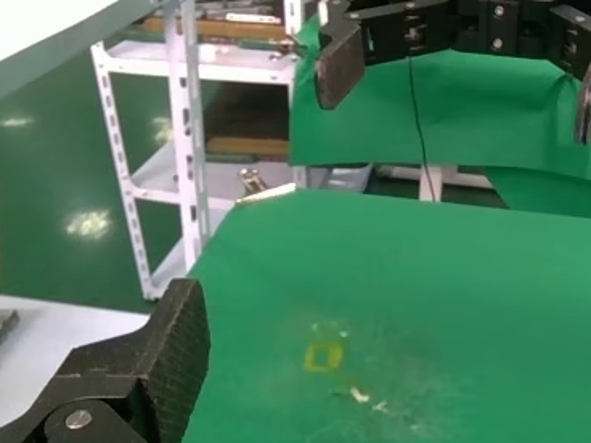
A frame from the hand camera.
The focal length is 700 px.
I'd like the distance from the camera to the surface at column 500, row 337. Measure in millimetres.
I'd estimate 643 mm.
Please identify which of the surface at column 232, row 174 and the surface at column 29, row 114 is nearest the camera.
The surface at column 232, row 174 is the nearer one.
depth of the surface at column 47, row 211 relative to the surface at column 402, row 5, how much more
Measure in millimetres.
2228 mm.
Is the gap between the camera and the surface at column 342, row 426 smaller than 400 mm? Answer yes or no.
No.
